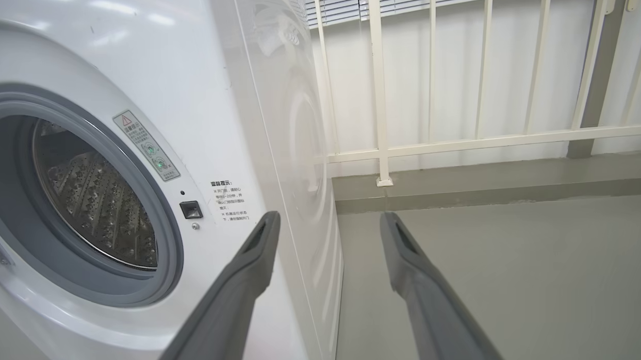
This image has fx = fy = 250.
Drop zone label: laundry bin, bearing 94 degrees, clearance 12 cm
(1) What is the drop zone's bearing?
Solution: The drop zone's bearing is 94 degrees.
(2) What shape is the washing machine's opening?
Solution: The opening is round.
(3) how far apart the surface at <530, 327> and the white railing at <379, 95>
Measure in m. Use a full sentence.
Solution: The estimated distance from the white railing at <379, 95> to the surface at <530, 327> is 0.901 meters.
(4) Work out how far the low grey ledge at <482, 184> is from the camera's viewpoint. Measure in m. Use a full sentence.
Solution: From where the picture was taken, the low grey ledge at <482, 184> is about 1.089 meters away.
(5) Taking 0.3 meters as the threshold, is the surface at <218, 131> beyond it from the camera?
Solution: no
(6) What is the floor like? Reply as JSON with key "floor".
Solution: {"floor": "smooth and grey"}
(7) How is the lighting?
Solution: Bright and fairly even
